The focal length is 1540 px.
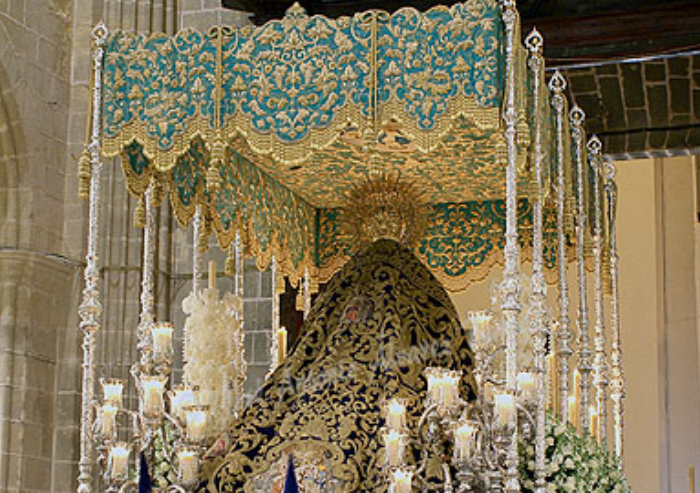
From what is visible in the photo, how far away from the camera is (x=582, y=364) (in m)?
9.65

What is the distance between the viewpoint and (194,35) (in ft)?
27.2

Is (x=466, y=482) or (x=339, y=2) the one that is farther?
(x=339, y=2)

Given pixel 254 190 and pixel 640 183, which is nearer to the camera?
pixel 254 190

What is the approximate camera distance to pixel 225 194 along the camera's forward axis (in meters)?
9.61

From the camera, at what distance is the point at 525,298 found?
36.8 feet

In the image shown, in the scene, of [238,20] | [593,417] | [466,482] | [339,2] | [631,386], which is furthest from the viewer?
[631,386]

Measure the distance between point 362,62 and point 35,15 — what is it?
6.30 m

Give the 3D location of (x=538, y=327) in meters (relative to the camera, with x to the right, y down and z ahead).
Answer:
(0.97, 0.42, 7.88)

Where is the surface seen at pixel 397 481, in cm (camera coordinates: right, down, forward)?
(24, 117, 766)

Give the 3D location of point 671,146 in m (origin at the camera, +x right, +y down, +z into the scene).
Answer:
(2.75, -0.85, 13.16)

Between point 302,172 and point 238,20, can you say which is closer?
point 302,172

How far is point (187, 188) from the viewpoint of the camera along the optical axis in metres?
9.39

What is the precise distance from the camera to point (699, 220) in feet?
56.8

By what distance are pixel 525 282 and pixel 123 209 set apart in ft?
12.3

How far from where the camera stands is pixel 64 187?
44.8 ft

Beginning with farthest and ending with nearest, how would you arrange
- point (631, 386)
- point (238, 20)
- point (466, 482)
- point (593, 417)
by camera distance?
point (631, 386) > point (238, 20) > point (593, 417) > point (466, 482)

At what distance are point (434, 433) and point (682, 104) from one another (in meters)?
5.69

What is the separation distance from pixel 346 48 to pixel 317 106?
341mm

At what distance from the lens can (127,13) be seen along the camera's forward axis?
13.5 metres

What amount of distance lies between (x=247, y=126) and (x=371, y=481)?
2.01 m

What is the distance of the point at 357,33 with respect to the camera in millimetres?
8063

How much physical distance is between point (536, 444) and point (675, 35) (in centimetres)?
360
